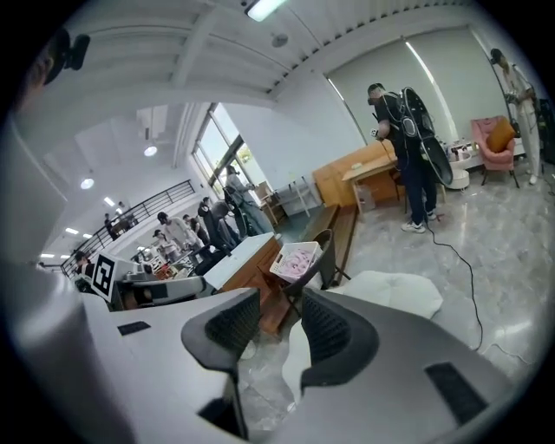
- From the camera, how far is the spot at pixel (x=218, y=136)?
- Around 433.7 centimetres
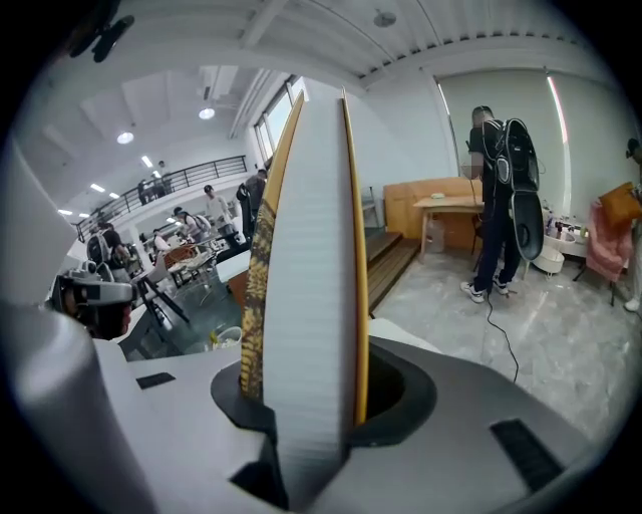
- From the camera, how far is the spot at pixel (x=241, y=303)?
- Around 91.6 centimetres
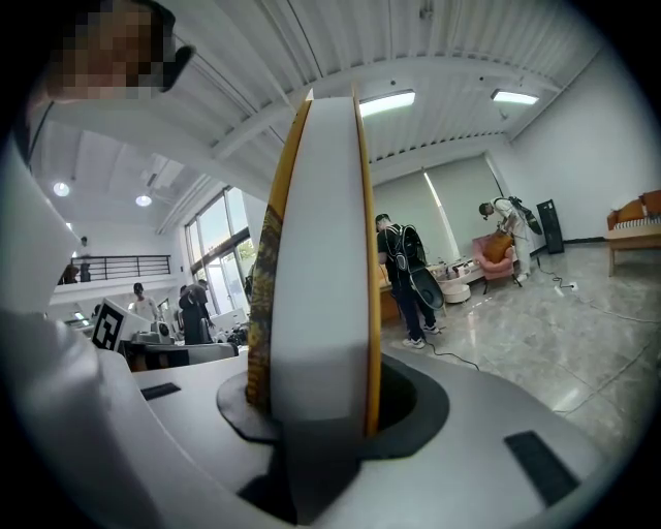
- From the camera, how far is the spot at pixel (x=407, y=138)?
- Around 239.0 centimetres
